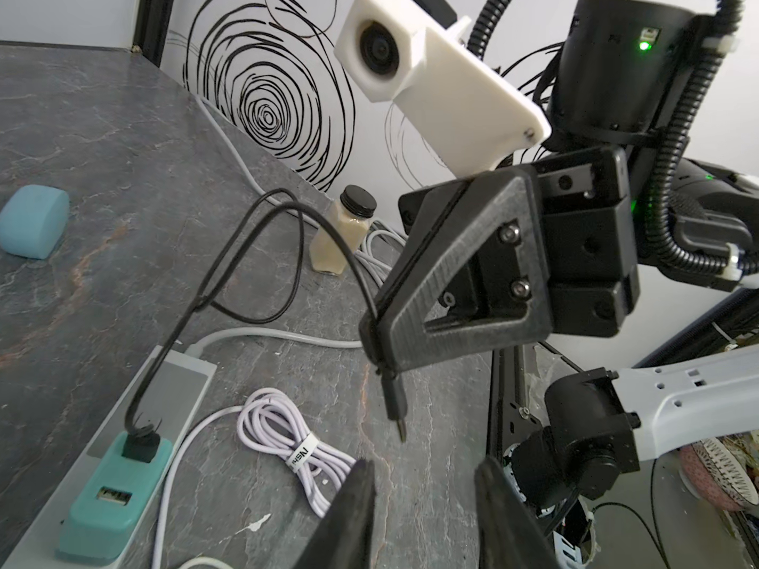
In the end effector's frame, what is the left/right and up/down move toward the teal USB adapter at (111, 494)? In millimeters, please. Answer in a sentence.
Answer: The in-plane displacement from the gripper axis to the teal USB adapter at (111, 494) amounts to 144 mm to the left and 75 mm down.
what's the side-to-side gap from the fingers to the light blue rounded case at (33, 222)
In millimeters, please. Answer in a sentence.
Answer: Lining my fingers up with the light blue rounded case at (33, 222) takes a sideways move of 286 mm to the left.
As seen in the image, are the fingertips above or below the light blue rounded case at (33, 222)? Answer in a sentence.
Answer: The fingertips appear below the light blue rounded case at (33, 222) in the image.
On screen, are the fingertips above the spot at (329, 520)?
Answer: Yes.
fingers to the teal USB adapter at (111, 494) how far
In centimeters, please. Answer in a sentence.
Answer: From the fingertips, the distance to the teal USB adapter at (111, 494) comes to 16.7 cm.
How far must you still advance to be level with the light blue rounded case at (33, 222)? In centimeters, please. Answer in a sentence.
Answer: Ignoring sideways offset, the light blue rounded case at (33, 222) is ahead of the fingertips along the gripper's pointing direction by 18.5 cm.
